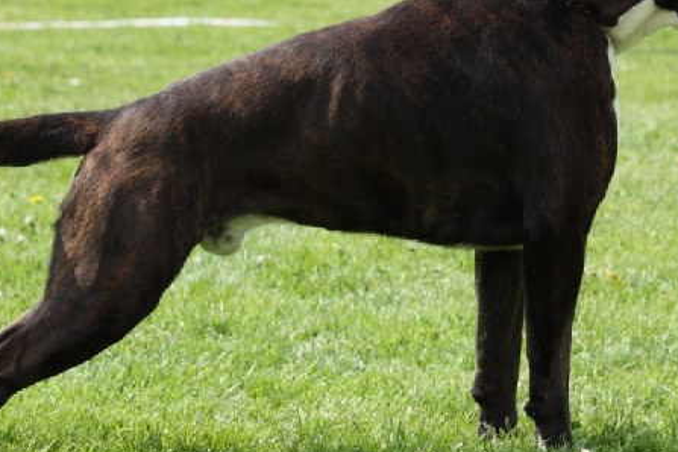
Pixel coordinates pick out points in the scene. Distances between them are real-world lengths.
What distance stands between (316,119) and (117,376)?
4.39 feet

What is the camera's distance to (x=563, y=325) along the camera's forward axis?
416 centimetres

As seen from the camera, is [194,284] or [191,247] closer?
[191,247]

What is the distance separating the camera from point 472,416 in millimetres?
4674

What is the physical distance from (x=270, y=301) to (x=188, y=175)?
6.42 ft

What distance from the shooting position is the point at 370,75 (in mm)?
4033

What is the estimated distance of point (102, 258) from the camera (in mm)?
3874

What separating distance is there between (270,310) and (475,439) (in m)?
1.37

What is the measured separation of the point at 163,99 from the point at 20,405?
1.15 metres

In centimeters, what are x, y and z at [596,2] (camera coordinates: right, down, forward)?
(65, -57, 416)

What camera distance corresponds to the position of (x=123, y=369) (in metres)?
5.00

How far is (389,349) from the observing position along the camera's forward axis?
5.24 metres

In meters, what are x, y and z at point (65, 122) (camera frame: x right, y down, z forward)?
(-0.67, -0.26, 4.05)

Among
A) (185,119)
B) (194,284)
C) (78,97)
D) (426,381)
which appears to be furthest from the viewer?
(78,97)

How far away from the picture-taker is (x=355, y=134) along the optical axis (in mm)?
3992

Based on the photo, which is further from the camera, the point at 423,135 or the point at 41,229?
the point at 41,229

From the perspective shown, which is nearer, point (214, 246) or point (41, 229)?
point (214, 246)

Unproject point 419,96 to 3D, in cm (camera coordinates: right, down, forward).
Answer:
(20, -32, 403)

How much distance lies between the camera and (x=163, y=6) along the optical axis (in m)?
14.4

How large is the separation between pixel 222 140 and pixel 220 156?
4 centimetres

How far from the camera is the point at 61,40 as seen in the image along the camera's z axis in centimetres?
1213

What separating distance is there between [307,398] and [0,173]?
3.54 metres

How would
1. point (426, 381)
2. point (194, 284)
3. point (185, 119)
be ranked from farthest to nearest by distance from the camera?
point (194, 284), point (426, 381), point (185, 119)
